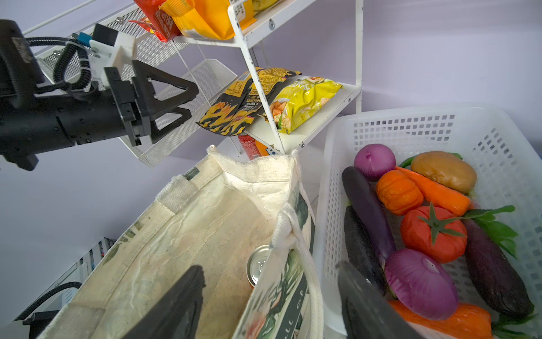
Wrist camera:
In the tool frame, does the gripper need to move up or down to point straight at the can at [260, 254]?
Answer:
down
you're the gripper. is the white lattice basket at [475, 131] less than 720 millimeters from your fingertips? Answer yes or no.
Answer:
yes
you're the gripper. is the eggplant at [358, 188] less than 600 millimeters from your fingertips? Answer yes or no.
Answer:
yes
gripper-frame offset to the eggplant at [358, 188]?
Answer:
right: 168 millimeters, down: 105 millimeters and forward: 225 millimeters
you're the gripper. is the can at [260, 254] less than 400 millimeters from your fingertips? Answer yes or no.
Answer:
yes
